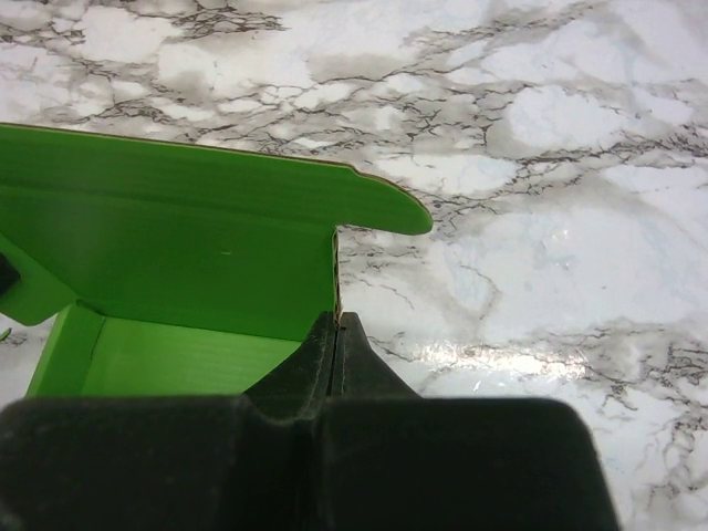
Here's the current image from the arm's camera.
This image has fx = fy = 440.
[INFO] line length the paper box located at column 188, row 243 to the surface at column 9, row 297: 0.08 m.
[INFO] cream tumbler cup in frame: N.
